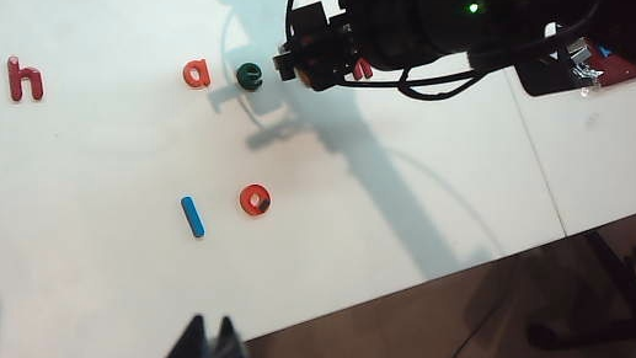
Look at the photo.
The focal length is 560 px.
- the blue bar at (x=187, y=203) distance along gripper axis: 0.27 m
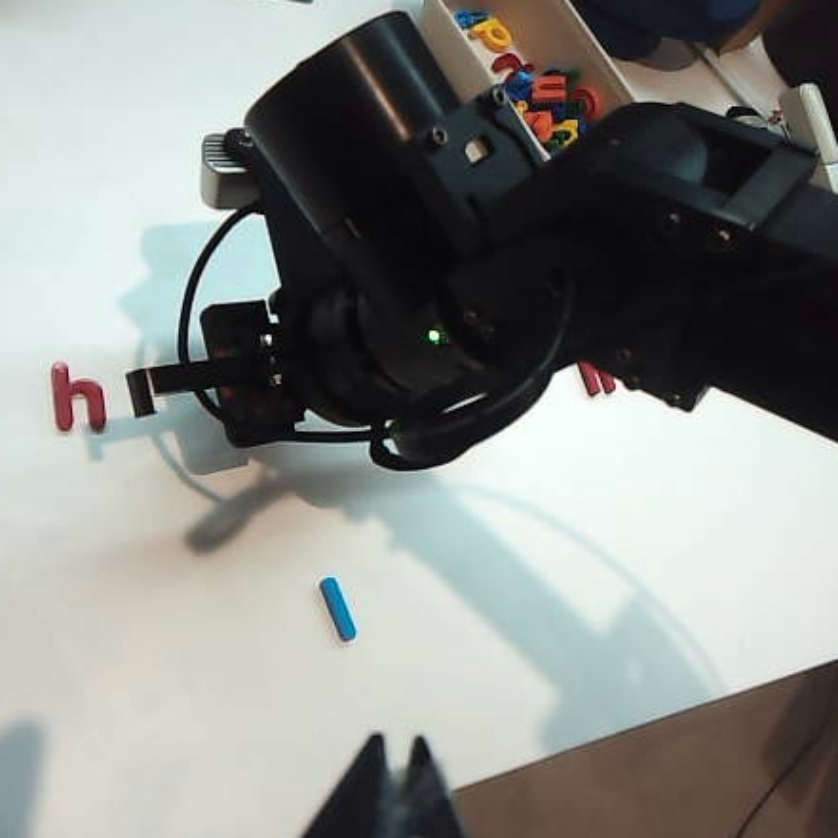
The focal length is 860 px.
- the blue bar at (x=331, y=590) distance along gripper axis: 0.26 m
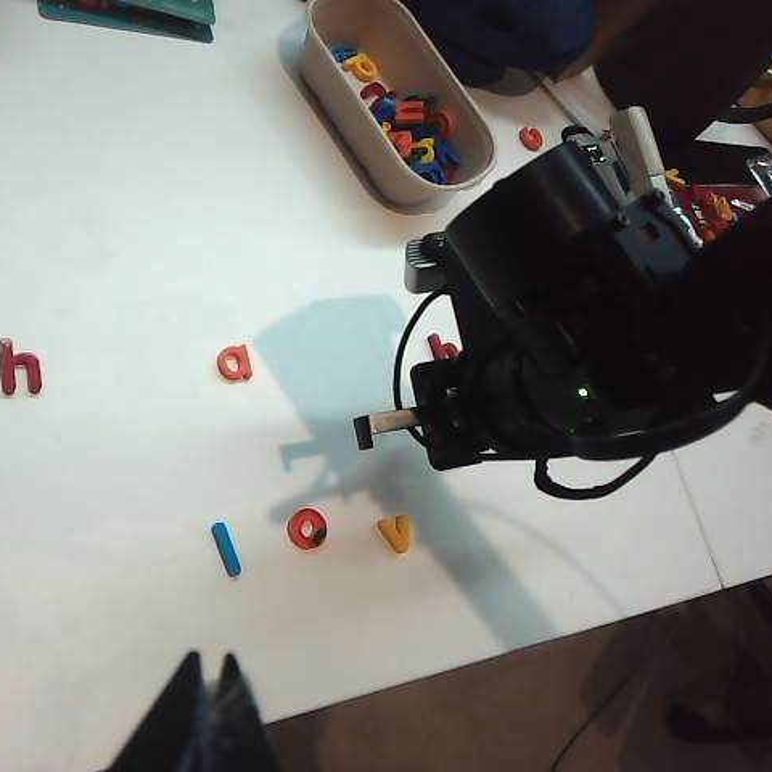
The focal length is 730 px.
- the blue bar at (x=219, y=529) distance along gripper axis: 0.27 m
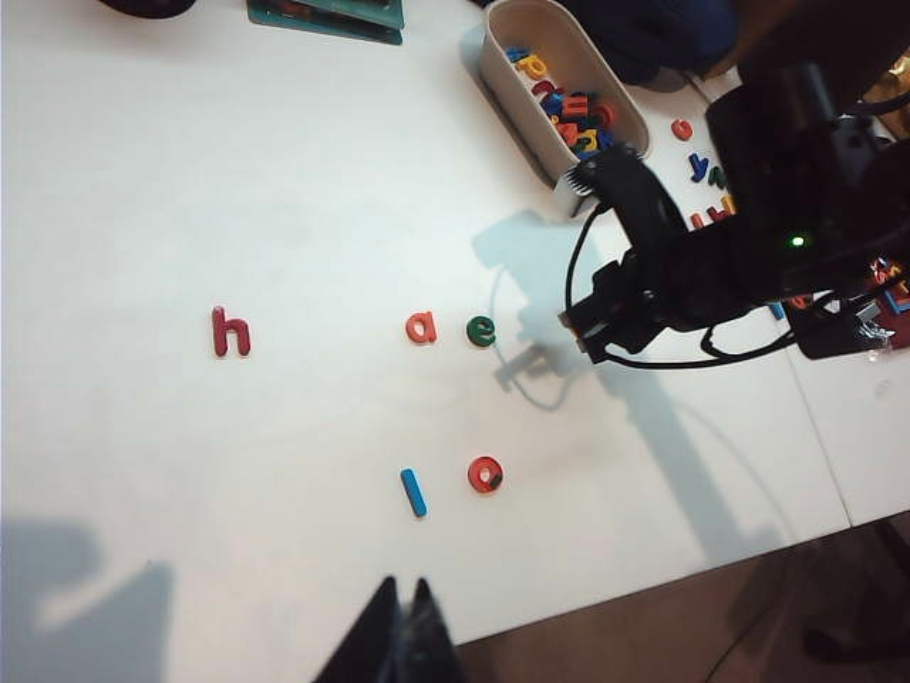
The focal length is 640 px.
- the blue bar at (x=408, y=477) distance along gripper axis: 0.26 m
